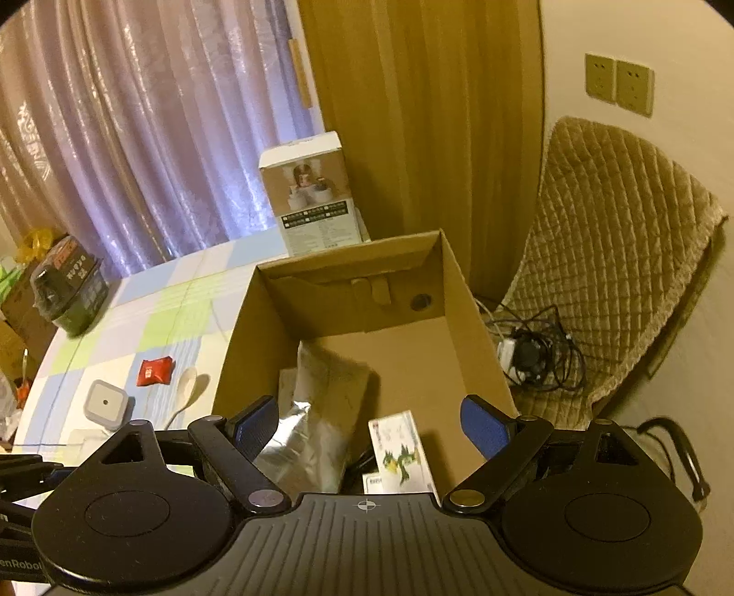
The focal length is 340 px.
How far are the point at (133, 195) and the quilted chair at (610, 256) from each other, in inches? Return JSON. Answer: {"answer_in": 67.7}
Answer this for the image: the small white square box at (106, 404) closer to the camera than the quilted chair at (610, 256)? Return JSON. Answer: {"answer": true}
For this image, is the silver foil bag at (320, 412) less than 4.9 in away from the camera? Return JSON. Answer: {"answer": false}
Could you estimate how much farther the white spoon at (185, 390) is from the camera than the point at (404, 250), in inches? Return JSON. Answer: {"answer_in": 2.4}
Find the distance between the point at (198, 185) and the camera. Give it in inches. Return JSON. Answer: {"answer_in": 54.0}
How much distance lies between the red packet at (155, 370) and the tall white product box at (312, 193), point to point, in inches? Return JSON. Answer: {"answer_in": 14.4}
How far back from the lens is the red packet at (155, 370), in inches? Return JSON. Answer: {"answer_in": 17.5}
